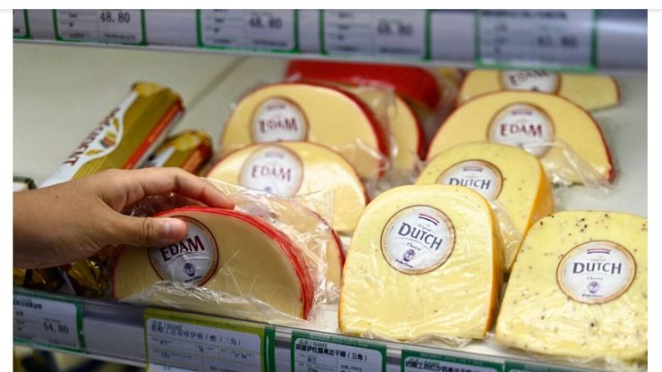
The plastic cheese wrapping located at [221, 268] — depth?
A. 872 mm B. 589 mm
A
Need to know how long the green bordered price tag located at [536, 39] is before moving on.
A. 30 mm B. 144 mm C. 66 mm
C
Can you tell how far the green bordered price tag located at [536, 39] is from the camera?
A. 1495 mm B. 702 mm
B
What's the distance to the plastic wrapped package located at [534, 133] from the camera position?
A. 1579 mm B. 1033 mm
B
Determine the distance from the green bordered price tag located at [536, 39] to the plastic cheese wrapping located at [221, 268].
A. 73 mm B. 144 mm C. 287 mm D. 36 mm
C
